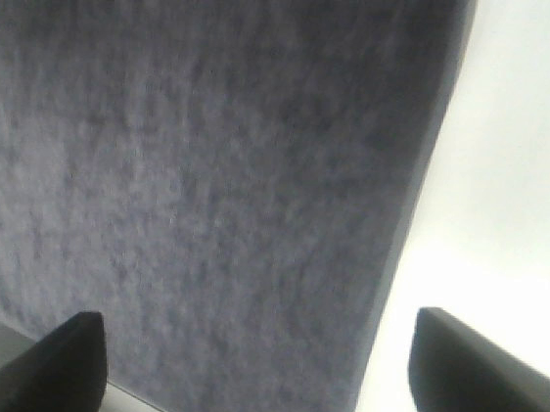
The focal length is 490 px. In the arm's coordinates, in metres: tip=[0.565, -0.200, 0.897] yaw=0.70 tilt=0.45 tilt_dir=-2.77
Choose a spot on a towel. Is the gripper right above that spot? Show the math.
Towel: pixel (198, 195)
Going straight down, the gripper lands at: (368, 222)
Offset right in the image ≈ -0.101 m
Offset up in the image ≈ 0.006 m
Image right, in the arm's axes = (cos(yaw), sin(yaw)) = (cos(0.70), sin(0.70)) = (0.765, 0.644)
Image up, in the arm's axes = (-sin(yaw), cos(yaw)) = (-0.644, 0.765)
Move = offset right × image right + offset up × image up = -0.101 × (0.765, 0.644) + 0.006 × (-0.644, 0.765) = (-0.081, -0.060) m
Target = tip + move = (0.565, -0.200) + (-0.081, -0.060) = (0.484, -0.260) m
Length of the move = √((-0.081)² + (-0.060)²) = 0.101 m
Lined up (within 0.02 m)? 0.101 ≥ 0.02, so no
